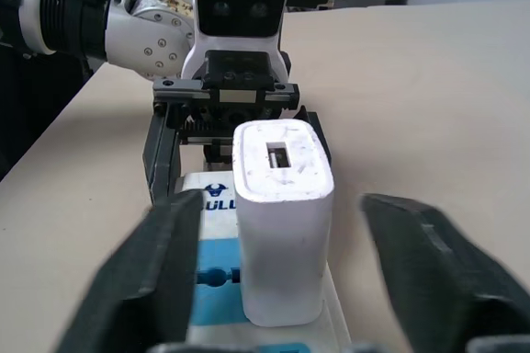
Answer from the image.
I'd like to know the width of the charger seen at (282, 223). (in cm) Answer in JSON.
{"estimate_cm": 2.3}

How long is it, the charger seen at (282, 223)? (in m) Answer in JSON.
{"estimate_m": 0.062}

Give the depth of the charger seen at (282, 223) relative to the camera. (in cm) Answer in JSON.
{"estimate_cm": 8.8}

